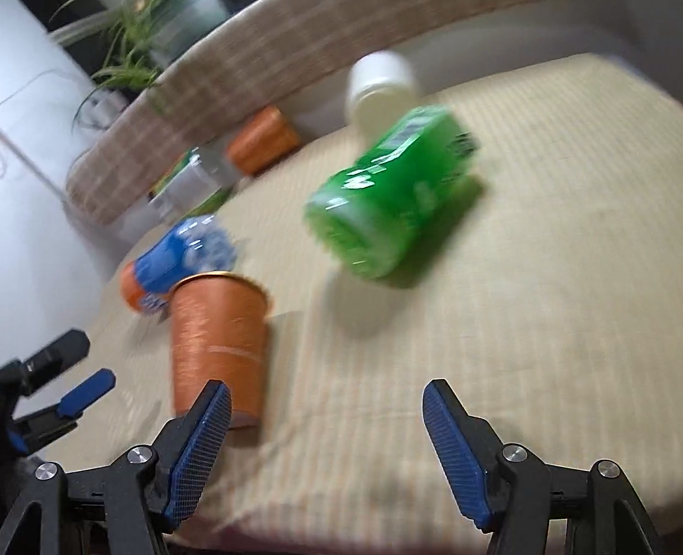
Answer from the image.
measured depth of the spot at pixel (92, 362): 378 millimeters
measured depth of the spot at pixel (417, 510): 124 millimeters
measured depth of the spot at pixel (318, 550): 137 millimeters
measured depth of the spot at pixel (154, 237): 506 millimeters
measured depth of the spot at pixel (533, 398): 131 millimeters
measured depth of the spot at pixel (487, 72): 346 millimeters
